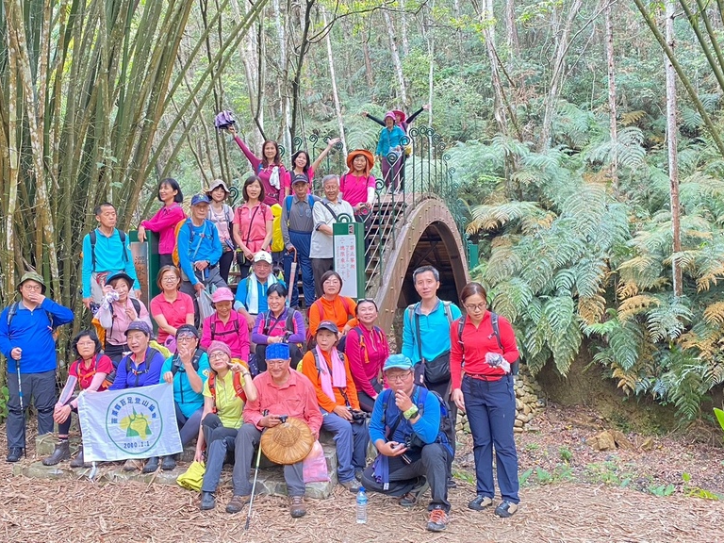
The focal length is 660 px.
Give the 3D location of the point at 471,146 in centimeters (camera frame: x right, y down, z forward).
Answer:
(197, -225, 1207)

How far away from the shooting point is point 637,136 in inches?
465

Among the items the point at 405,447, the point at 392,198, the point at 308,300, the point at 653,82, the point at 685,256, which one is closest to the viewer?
the point at 405,447

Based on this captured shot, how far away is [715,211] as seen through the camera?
10189 mm

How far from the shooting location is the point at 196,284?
4.89 m

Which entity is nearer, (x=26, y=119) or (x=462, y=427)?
(x=26, y=119)

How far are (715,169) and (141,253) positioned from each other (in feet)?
31.7

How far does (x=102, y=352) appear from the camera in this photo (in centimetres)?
434

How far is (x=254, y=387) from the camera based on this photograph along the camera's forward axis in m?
3.84

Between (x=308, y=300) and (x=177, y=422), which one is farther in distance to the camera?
(x=308, y=300)

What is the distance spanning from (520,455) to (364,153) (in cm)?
404

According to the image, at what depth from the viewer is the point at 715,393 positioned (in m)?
8.72

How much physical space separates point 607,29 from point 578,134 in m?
2.14

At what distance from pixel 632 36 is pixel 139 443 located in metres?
16.1

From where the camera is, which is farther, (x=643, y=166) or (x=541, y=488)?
(x=643, y=166)

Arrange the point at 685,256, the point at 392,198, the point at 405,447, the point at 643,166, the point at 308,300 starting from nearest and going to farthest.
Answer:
1. the point at 405,447
2. the point at 308,300
3. the point at 392,198
4. the point at 685,256
5. the point at 643,166

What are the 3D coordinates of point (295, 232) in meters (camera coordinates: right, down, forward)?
(-0.55, -0.32, 5.45)

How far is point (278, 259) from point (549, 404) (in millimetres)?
5661

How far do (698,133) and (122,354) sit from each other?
513 inches

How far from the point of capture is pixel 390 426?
12.0 feet

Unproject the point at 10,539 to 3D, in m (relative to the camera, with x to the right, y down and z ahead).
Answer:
(-1.78, 1.36, 3.24)

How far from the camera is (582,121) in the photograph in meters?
13.6

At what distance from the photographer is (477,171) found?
1176 cm
